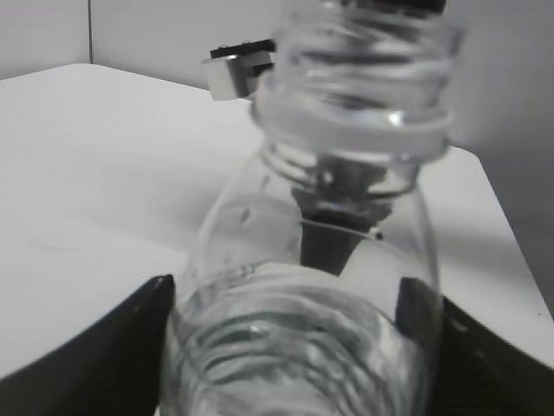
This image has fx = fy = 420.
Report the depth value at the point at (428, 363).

Around 98 millimetres.

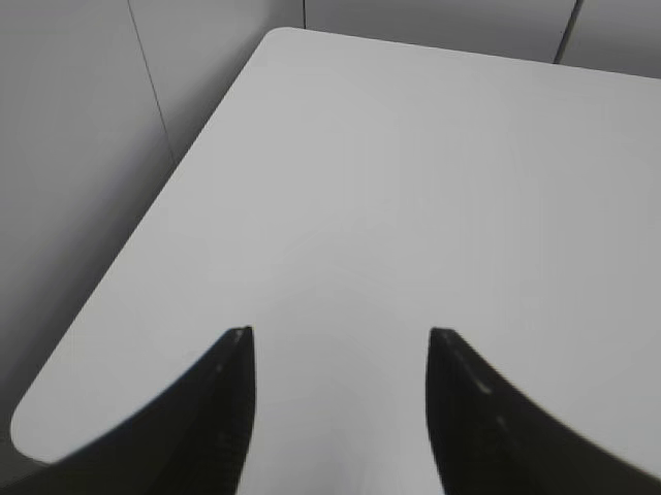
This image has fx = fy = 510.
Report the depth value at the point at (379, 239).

Around 456 millimetres.

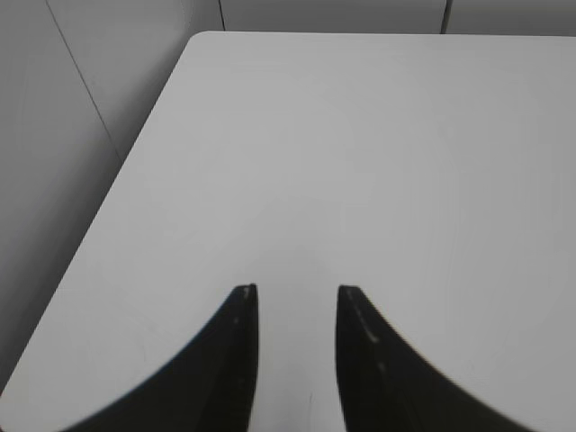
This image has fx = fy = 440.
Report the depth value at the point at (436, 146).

Around 506 millimetres.

